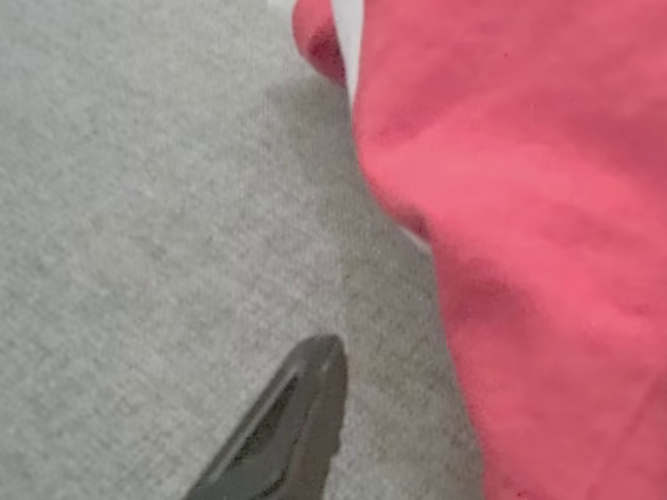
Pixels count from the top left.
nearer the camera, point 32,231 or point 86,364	point 86,364
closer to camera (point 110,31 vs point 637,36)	point 637,36
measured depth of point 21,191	16.8 centimeters
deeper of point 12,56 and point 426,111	point 12,56
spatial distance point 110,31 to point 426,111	11.5 centimeters
